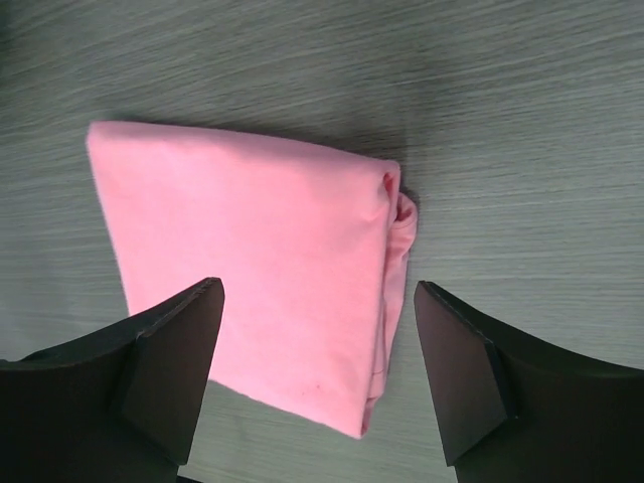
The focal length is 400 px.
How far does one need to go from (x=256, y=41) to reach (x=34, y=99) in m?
0.211

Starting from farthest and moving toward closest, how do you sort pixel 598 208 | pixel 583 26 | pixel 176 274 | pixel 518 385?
pixel 176 274, pixel 598 208, pixel 583 26, pixel 518 385

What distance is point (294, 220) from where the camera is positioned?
9.56 inches

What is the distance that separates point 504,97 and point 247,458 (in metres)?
0.407

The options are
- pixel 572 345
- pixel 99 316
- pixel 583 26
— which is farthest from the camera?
pixel 99 316

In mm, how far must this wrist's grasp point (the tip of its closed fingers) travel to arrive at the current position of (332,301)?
111

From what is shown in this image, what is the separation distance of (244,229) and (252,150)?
54 millimetres

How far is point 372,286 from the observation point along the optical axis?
241 mm

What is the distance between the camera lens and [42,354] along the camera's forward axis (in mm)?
75

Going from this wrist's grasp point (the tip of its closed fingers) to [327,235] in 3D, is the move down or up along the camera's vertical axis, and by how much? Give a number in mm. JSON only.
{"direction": "up", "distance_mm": 21}

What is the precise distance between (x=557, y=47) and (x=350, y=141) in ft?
0.366

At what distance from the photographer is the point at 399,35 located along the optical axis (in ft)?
0.666

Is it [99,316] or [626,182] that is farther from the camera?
[99,316]

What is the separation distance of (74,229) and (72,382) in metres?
0.358

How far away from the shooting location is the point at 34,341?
0.476 meters

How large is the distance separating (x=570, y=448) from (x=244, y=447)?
40.8cm

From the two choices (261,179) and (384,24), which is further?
(261,179)

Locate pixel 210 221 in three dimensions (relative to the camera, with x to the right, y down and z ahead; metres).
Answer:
(-0.078, -0.013, 0.273)

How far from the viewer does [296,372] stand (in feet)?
0.983

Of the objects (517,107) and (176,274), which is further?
(176,274)

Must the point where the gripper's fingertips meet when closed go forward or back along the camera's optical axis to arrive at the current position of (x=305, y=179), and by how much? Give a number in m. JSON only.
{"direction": "forward", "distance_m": 0.078}

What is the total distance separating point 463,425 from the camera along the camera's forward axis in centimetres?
9.8

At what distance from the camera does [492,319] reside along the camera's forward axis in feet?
0.337

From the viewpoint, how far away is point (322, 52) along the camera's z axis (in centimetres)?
22.0

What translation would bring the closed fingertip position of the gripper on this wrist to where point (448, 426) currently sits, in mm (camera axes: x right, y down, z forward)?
(38, 34, -39)

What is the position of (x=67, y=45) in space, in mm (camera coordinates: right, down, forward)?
(-185, -141, 282)

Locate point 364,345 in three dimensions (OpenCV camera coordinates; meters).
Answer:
(0.028, 0.070, 0.263)
